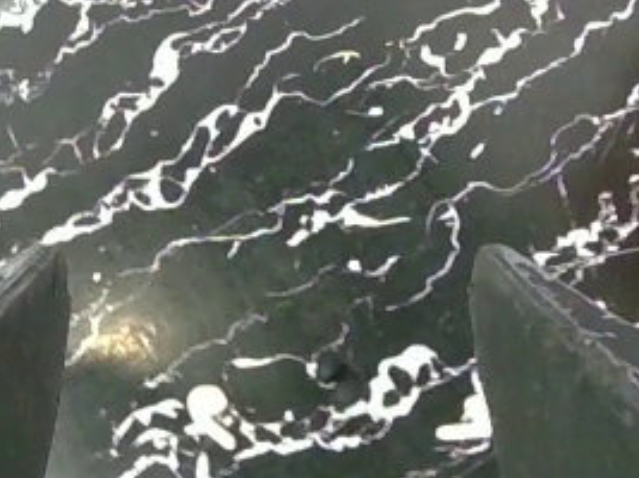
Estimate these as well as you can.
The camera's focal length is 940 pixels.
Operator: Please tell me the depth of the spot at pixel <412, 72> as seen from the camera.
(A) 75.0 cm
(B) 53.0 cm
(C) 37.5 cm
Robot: (B) 53.0 cm
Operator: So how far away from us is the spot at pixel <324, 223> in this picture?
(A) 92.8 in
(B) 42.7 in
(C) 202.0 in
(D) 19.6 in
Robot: (D) 19.6 in
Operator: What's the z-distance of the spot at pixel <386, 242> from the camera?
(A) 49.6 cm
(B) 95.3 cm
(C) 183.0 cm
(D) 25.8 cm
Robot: (A) 49.6 cm
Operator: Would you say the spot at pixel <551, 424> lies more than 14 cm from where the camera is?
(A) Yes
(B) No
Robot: (B) No
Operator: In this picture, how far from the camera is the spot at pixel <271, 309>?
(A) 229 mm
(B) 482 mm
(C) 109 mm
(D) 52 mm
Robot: (B) 482 mm
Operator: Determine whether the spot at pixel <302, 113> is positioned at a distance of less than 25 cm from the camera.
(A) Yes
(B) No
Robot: (B) No
